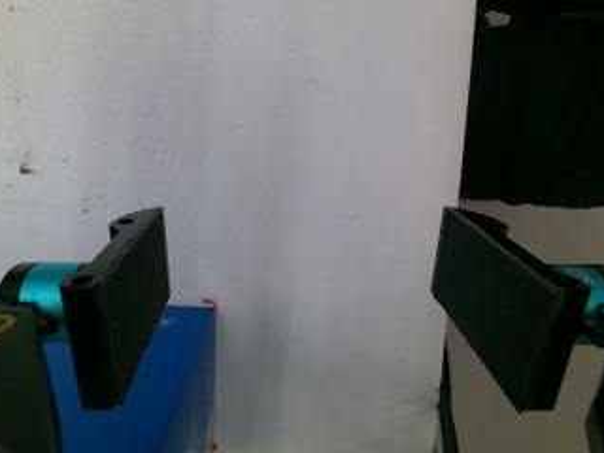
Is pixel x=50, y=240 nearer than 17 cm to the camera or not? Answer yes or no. No
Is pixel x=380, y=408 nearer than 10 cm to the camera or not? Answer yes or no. No
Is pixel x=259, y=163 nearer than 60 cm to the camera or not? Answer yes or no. Yes
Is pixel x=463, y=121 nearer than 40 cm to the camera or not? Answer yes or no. Yes
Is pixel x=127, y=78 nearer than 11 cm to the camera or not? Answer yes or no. No
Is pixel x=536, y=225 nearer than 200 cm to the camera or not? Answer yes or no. Yes
